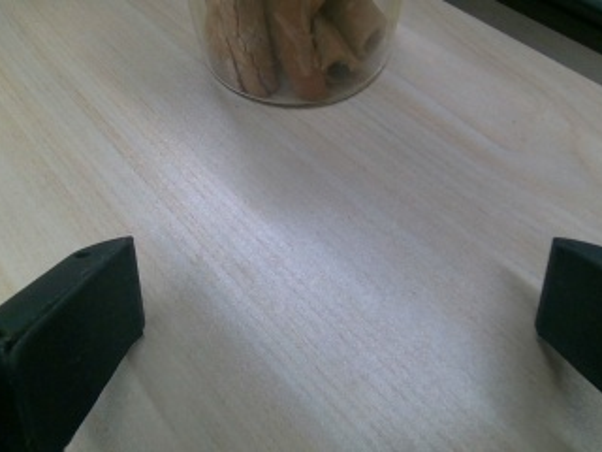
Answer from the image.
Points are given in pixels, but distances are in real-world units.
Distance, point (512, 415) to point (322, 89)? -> Approximately 0.097 m.
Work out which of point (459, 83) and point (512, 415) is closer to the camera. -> Point (512, 415).
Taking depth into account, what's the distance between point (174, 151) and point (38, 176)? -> Approximately 0.039 m.
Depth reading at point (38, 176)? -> Approximately 0.116 m.
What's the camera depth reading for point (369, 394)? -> Approximately 0.090 m.
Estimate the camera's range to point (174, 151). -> Approximately 0.120 m.
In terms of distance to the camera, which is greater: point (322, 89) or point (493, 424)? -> Point (322, 89).
